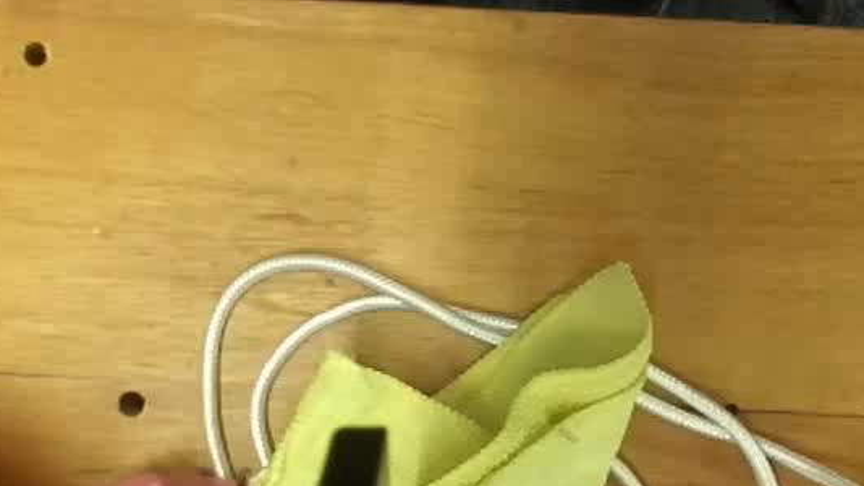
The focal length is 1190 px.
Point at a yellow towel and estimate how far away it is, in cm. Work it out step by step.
Location: (505, 446)
Edges: (311, 385), (604, 478)
Size in the image = sqrt((604 - 311)^2 + (478 - 385)^2) = 307 px
Real size: about 10.2 cm
Depth = focal length * real size / size in the image = 1190 * 10.2 / 307 = 39.5 cm
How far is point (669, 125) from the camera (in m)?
0.438
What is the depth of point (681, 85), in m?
0.437
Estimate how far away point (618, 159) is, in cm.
43.8
